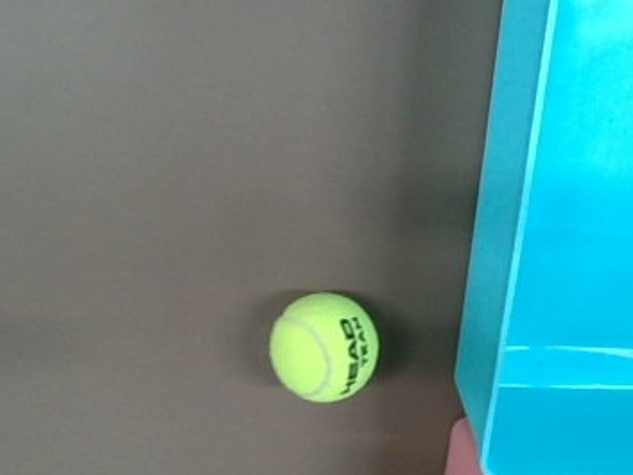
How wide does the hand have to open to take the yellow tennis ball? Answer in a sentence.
The yellow tennis ball is approximately 6.4 centimeters in width.

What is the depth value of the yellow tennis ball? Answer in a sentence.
The camera is separated from the yellow tennis ball by 40.0 centimeters.

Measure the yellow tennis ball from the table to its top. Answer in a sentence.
As it sits, the yellow tennis ball is 6.0 centimeters tall.

